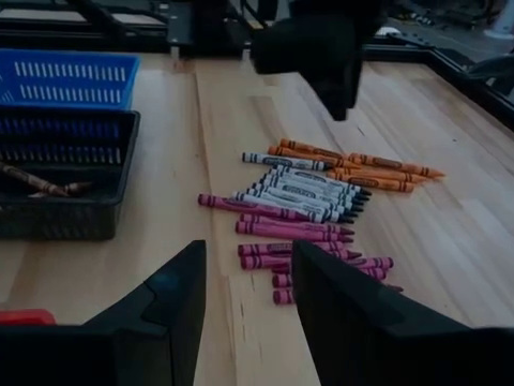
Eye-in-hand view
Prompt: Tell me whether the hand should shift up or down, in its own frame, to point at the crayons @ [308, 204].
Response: down

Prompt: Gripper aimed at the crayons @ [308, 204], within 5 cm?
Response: no

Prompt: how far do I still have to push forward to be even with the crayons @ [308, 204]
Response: about 17.5 cm

